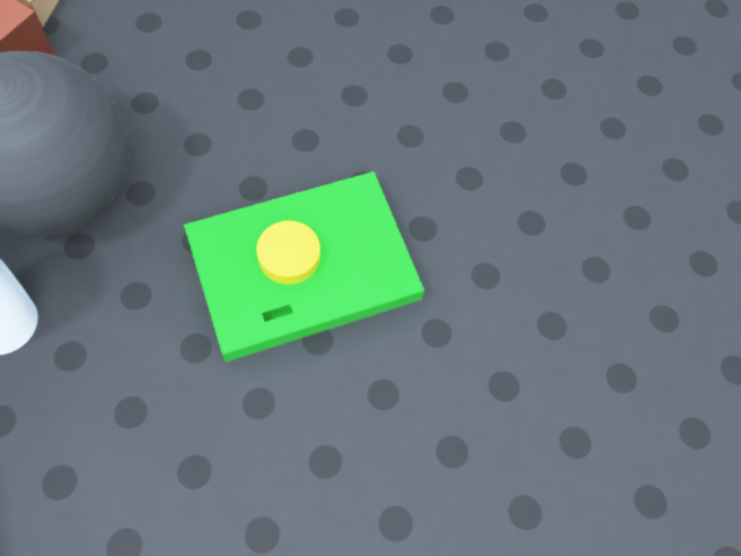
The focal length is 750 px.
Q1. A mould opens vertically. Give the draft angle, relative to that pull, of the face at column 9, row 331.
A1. Roughly 3°.

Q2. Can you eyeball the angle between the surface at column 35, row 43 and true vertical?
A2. Roughly 0°.

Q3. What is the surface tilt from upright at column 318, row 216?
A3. Roughly 90°.

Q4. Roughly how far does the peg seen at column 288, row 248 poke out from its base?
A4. Roughly 0.7 centimeters.

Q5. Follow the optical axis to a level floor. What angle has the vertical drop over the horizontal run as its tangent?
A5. Roughly 65°.

